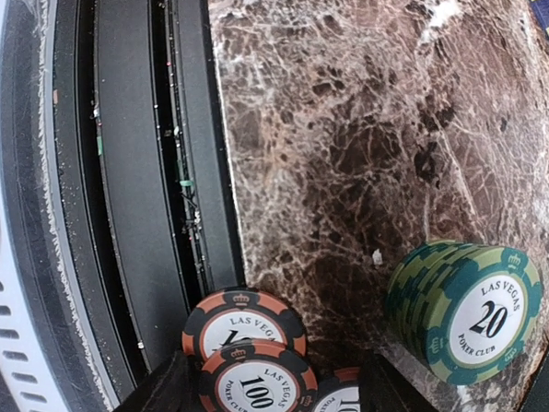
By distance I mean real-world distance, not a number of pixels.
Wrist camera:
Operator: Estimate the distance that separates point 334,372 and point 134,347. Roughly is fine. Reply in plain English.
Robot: Close to 7 centimetres.
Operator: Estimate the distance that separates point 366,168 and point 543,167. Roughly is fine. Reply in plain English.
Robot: Close to 8 centimetres.
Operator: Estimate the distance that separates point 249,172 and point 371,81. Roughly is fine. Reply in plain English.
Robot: Close to 5 centimetres.
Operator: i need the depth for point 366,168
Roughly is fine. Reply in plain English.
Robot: That's 9 centimetres.
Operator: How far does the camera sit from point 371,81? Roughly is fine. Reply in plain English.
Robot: Somewhere near 9 centimetres.
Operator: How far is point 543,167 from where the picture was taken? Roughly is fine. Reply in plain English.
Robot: Its depth is about 9 centimetres.
